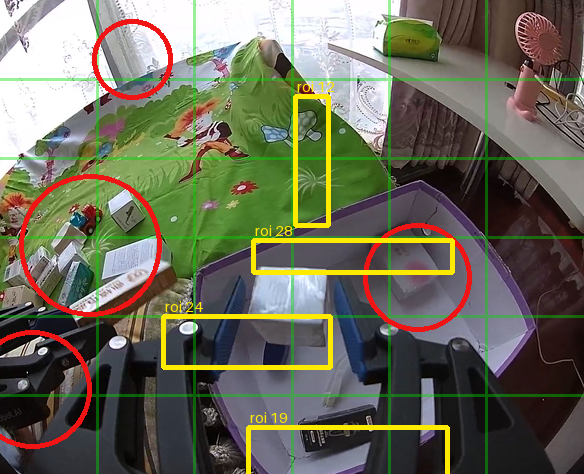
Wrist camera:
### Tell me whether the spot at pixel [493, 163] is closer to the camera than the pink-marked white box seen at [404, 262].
nope

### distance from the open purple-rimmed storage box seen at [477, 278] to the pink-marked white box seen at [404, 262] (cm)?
~10.6 centimeters

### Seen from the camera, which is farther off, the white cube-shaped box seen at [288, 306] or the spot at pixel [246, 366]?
the spot at pixel [246, 366]

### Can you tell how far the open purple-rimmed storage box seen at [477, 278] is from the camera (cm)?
~24.6 centimeters

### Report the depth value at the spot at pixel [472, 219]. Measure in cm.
~100.9 centimeters

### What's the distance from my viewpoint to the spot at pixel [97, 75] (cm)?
~45.9 centimeters

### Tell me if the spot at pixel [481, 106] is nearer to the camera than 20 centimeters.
nope

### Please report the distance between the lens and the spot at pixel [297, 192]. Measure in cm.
~30.0 centimeters

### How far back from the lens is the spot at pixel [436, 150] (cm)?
~93.7 centimeters

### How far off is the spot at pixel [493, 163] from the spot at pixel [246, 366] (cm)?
~150.2 centimeters

